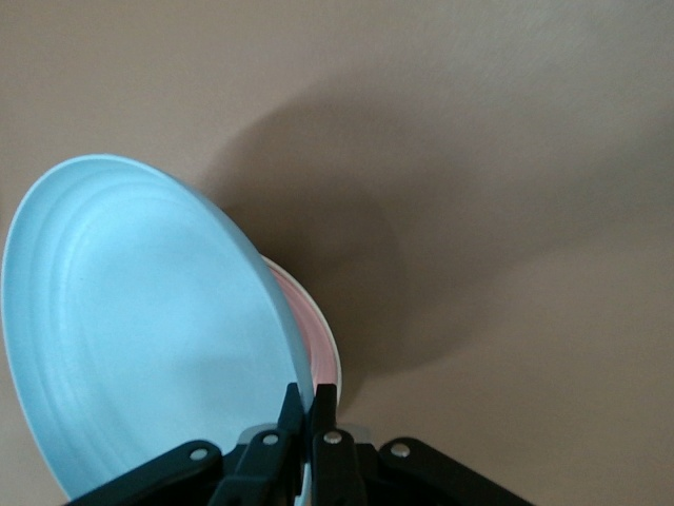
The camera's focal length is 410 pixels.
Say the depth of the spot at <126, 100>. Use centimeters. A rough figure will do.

Around 29 cm.

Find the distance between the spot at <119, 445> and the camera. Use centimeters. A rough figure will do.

21 cm, roughly.

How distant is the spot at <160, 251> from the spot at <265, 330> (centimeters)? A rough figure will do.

Approximately 6 cm.

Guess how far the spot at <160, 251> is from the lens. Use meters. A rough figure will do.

I'd estimate 0.18 m.

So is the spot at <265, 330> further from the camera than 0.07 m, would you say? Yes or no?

Yes.

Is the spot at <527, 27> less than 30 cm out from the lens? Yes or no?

Yes.

